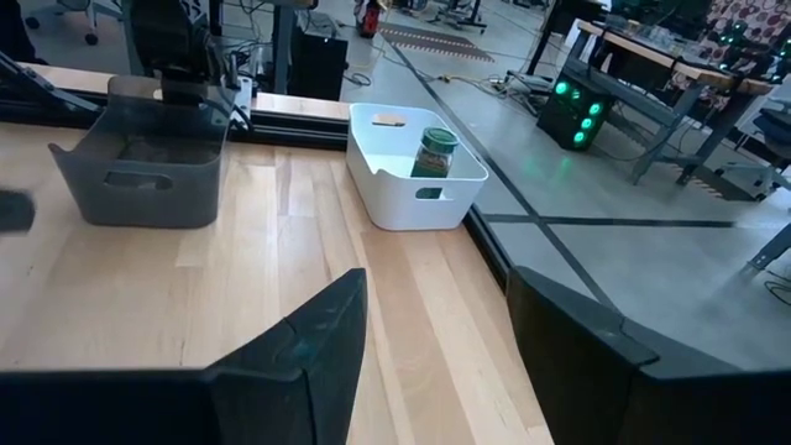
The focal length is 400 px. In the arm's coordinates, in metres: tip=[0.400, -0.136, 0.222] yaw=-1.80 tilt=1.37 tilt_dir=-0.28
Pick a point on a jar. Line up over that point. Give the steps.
Jar: at (434, 151)
Spot straight below the gripper: below the picture
Gap right in the picture ≈ 0.059 m
Gap up in the picture ≈ 0.352 m
Picture right, in the arm's axes = (cos(yaw), sin(yaw)) = (cos(-1.80), sin(-1.80)) = (-0.227, -0.974)
Picture up, in the arm's axes = (-sin(yaw), cos(yaw)) = (0.974, -0.227)
Move = gap right × picture right + gap up × picture up = 0.059 × (-0.227, -0.974) + 0.352 × (0.974, -0.227) = (0.329, -0.137) m
Target = tip + move = (0.400, -0.136) + (0.329, -0.137) = (0.729, -0.273) m
Distance to move = √(0.329² + (-0.137)²) = 0.356 m
Lined up before the move (within 0.02 m)? 0.356 ≥ 0.02, so no
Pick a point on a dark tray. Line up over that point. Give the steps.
Dark tray: at (156, 173)
Spot straight below the gripper: below the picture
Gap right in the picture ≈ -0.199 m
Gap up in the picture ≈ 0.247 m
Picture right, in the arm's axes = (cos(yaw), sin(yaw)) = (cos(-1.80), sin(-1.80)) = (-0.227, -0.974)
Picture up, in the arm's axes = (-sin(yaw), cos(yaw)) = (0.974, -0.227)
Move = gap right × picture right + gap up × picture up = -0.199 × (-0.227, -0.974) + 0.247 × (0.974, -0.227) = (0.286, 0.138) m
Target = tip + move = (0.400, -0.136) + (0.286, 0.138) = (0.686, 0.002) m
Distance to move = √(0.286² + 0.138²) = 0.318 m
Lined up before the move (within 0.02 m)? 0.318 ≥ 0.02, so no
